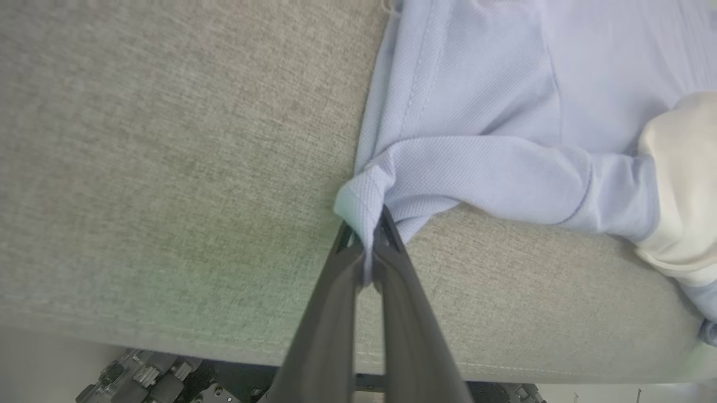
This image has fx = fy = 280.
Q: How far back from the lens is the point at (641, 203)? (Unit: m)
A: 0.142 m from the camera.
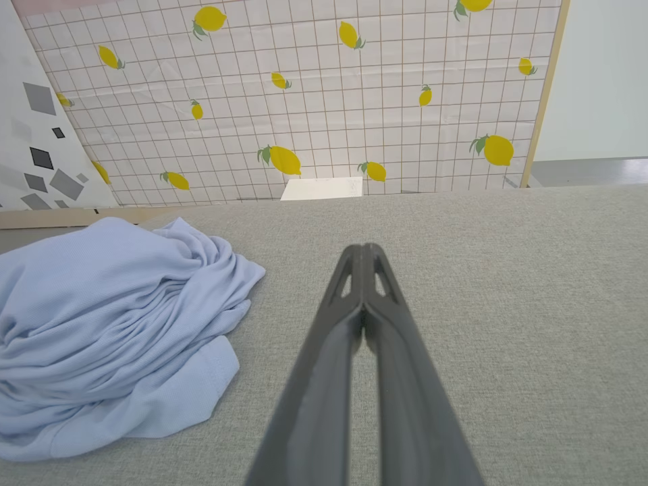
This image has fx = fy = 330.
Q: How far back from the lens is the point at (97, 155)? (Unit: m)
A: 0.996 m from the camera.
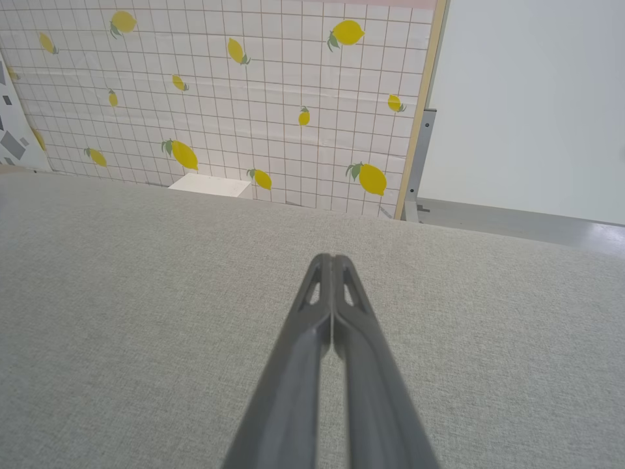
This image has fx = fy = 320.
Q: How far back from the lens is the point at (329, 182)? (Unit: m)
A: 0.960 m from the camera.
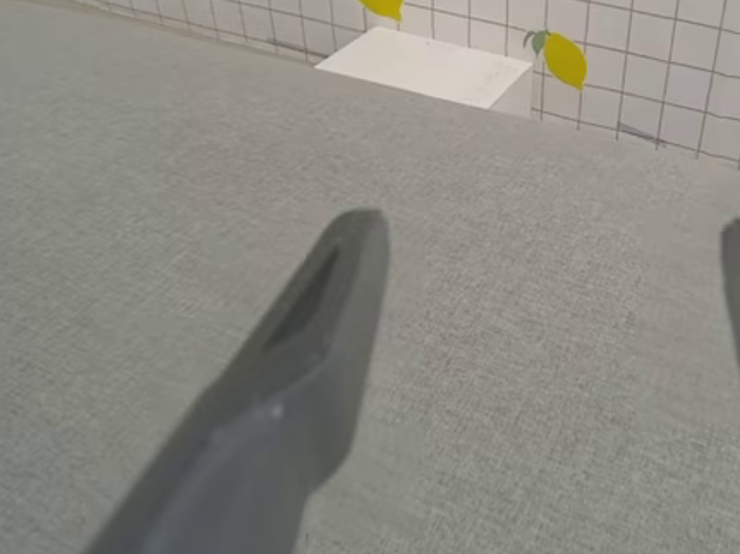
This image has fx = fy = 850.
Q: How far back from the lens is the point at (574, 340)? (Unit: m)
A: 0.305 m from the camera.
